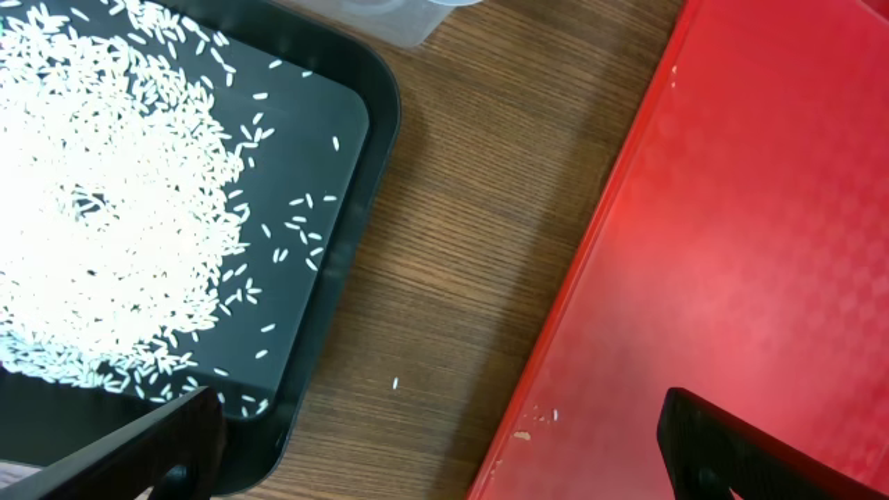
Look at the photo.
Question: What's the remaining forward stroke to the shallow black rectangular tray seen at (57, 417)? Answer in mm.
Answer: 66

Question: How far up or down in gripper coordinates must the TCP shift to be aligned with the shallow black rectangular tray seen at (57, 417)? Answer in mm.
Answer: 72 down

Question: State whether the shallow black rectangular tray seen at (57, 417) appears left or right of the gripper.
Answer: left

